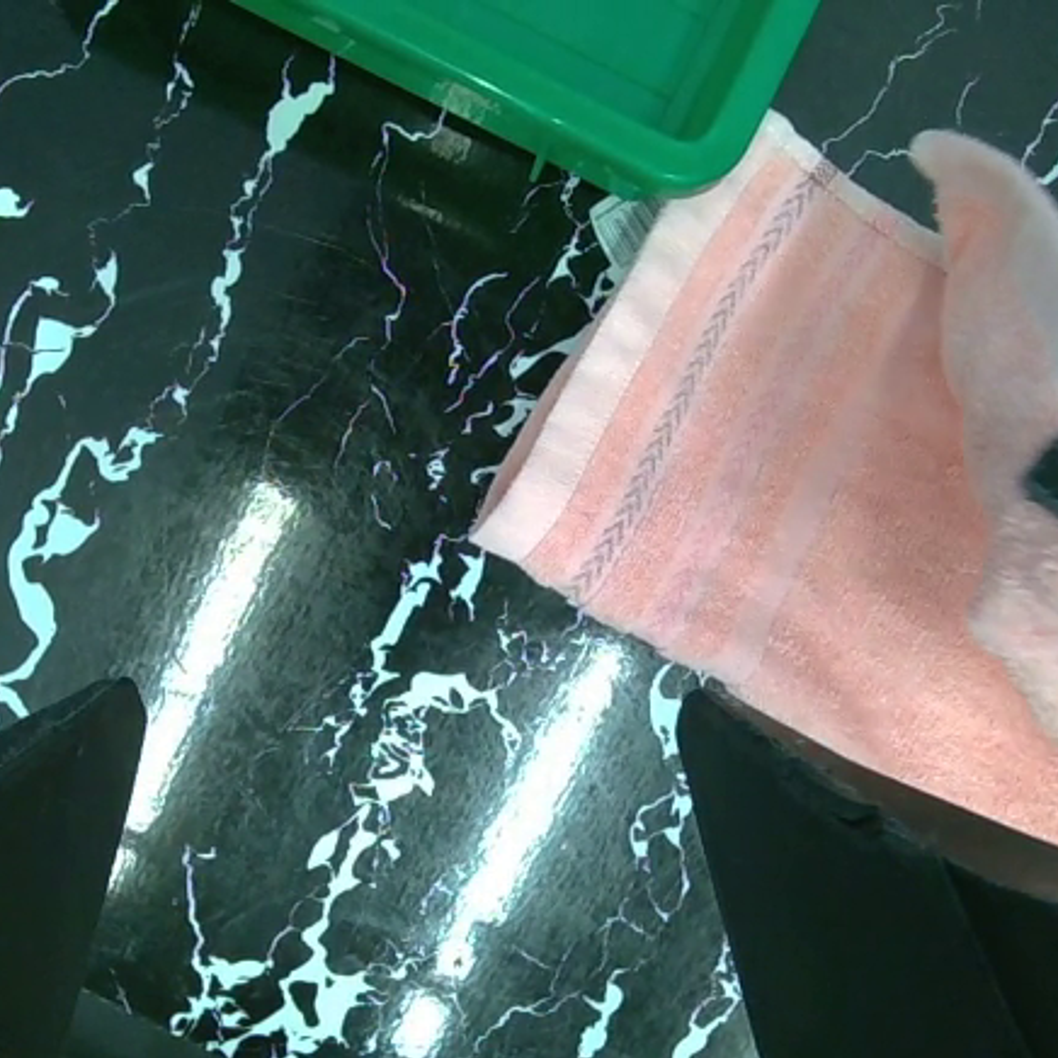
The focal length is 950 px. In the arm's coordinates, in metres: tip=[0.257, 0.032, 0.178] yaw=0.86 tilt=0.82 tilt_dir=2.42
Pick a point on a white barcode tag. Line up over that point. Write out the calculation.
White barcode tag: pixel (622, 224)
Where the gripper would land: (410, 626)
Error right in the image ≈ 0.069 m
Error up in the image ≈ 0.133 m
Image right, in the arm's axes = (cos(yaw), sin(yaw)) = (cos(0.86), sin(0.86)) = (0.652, 0.758)
Image up, in the arm's axes = (-sin(yaw), cos(yaw)) = (-0.758, 0.652)
Move = error right × image right + error up × image up = 0.069 × (0.652, 0.758) + 0.133 × (-0.758, 0.652) = (-0.056, 0.139) m
New position = tip + move = (0.257, 0.032) + (-0.056, 0.139) = (0.201, 0.171) m
Distance to move = √((-0.056)² + 0.139²) = 0.150 m
Lined up before the move (within 0.02 m)? 0.150 ≥ 0.02, so no
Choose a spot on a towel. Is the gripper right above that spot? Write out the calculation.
Towel: pixel (768, 474)
Where the gripper would land: (410, 626)
Error right in the image ≈ 0.116 m
Error up in the image ≈ 0.051 m
Image right, in the arm's axes = (cos(yaw), sin(yaw)) = (cos(0.86), sin(0.86)) = (0.652, 0.758)
Image up, in the arm's axes = (-sin(yaw), cos(yaw)) = (-0.758, 0.652)
Move = error right × image right + error up × image up = 0.116 × (0.652, 0.758) + 0.051 × (-0.758, 0.652) = (0.037, 0.121) m
New position = tip + move = (0.257, 0.032) + (0.037, 0.121) = (0.294, 0.153) m
Distance to move = √(0.037² + 0.121²) = 0.127 m
Lined up (within 0.02 m)? 0.127 ≥ 0.02, so no
